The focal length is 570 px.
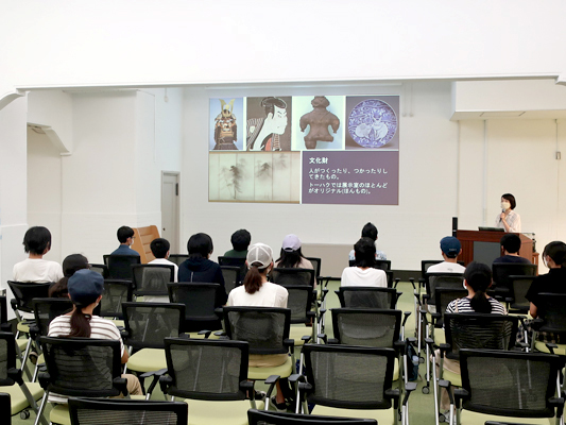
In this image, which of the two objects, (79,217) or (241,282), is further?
(79,217)

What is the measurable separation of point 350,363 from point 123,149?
288 inches

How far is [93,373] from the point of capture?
8.76ft

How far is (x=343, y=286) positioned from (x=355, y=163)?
5890 millimetres

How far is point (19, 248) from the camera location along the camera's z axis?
253 inches

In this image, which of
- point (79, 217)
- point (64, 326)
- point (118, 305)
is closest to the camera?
point (64, 326)

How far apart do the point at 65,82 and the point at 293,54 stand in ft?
7.54

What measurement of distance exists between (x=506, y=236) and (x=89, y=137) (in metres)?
6.64

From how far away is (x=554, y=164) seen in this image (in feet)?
30.8

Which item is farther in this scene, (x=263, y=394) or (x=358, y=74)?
(x=358, y=74)

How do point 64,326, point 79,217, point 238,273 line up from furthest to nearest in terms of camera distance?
point 79,217 → point 238,273 → point 64,326

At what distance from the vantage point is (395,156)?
389 inches

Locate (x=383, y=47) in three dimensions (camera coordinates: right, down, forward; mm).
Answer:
(914, -1495, 5115)

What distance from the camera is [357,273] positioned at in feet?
15.1

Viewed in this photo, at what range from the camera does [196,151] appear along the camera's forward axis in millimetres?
10653

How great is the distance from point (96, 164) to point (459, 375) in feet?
24.1

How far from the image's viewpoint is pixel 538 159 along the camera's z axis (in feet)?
31.0

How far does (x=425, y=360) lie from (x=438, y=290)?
1.07 meters

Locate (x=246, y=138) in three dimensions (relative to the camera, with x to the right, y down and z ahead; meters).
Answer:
(-0.66, -1.35, 10.32)

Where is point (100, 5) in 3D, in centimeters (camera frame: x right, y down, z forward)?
(-180, -204, 559)

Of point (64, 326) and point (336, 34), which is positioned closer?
point (64, 326)

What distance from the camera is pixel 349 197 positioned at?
10059 mm

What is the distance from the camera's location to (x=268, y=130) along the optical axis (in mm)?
10227
